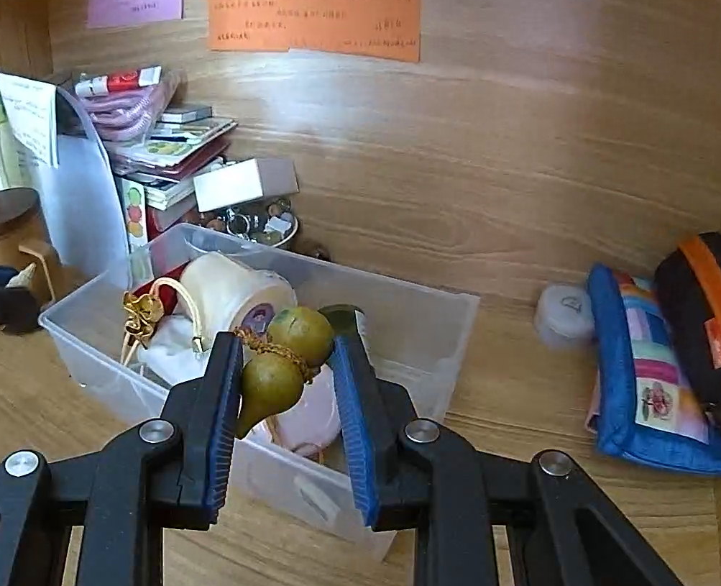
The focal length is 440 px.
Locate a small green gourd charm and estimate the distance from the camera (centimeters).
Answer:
(282, 359), 11.3 centimeters

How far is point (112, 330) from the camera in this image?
31.4 cm

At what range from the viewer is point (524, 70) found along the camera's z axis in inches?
12.50

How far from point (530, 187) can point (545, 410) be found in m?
0.189

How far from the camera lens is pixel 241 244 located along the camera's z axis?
0.348 m

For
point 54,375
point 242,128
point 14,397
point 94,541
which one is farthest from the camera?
point 242,128

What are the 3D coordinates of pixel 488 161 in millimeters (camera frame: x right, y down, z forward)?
(116, -112, 370)

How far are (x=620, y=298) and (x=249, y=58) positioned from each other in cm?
40.0

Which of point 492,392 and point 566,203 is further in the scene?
point 566,203

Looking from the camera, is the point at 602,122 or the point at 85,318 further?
the point at 602,122

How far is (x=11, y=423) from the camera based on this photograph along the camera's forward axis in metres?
0.249

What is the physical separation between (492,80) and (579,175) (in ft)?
0.370

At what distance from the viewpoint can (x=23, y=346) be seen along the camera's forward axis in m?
0.313

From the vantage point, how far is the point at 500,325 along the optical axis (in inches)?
15.82

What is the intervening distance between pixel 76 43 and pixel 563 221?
0.588m

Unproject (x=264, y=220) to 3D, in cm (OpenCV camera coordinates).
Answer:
(-8.9, -6.8, 40.7)

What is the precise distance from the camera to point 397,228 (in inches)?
16.92

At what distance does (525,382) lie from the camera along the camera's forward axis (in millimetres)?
344
